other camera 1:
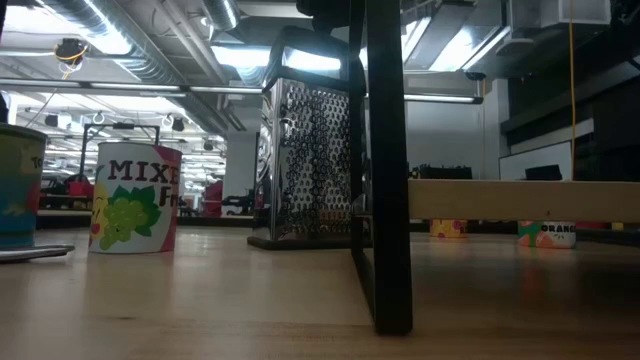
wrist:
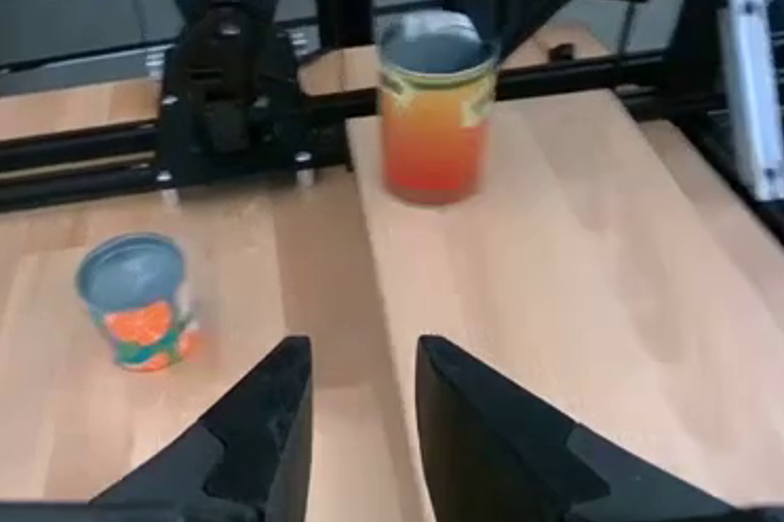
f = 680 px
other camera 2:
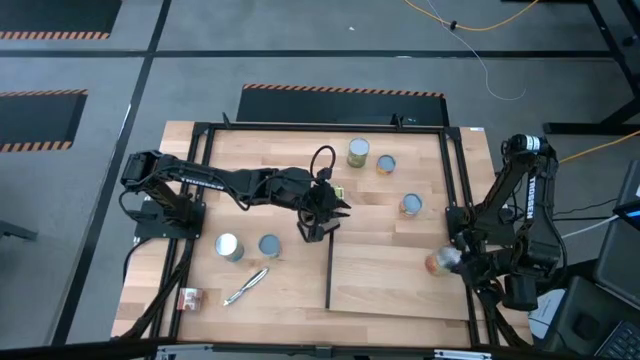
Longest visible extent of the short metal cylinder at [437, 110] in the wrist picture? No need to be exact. 4 inches.
